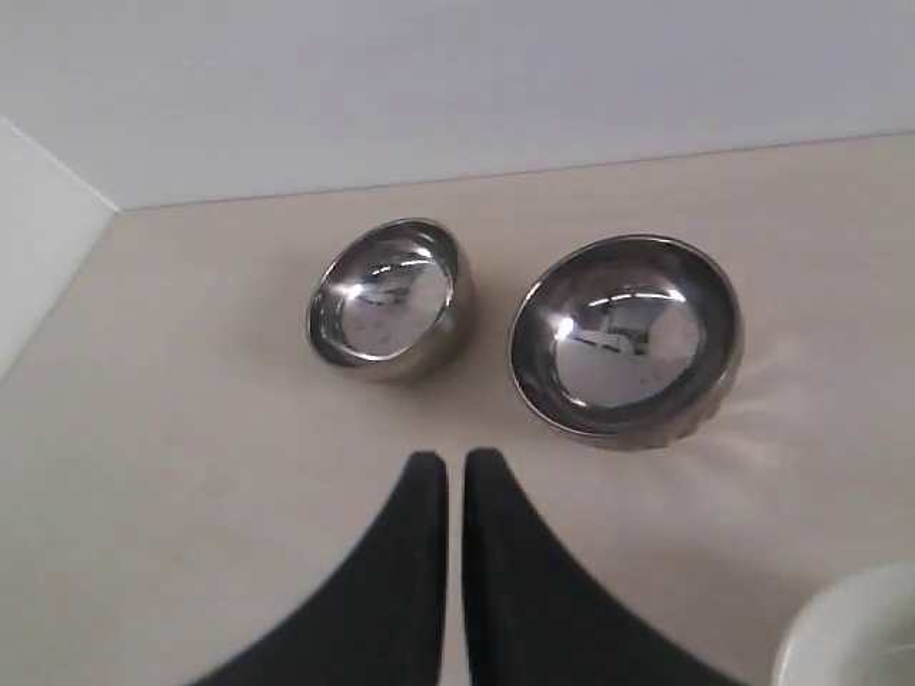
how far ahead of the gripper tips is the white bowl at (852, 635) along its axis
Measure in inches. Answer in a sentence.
Ignoring sideways offset, the white bowl at (852, 635) is ahead of the fingertips along the tool axis by 5.8 in.
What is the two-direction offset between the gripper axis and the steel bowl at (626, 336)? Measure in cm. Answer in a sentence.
The in-plane displacement from the gripper axis to the steel bowl at (626, 336) amounts to 11.4 cm right and 10.0 cm down.
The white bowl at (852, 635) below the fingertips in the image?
Yes.
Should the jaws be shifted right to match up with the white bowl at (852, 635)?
yes
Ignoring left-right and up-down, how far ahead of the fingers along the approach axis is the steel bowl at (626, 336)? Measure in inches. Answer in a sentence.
In the pointing direction, the distance still to close between the jaws and the steel bowl at (626, 336) is 12.4 in.
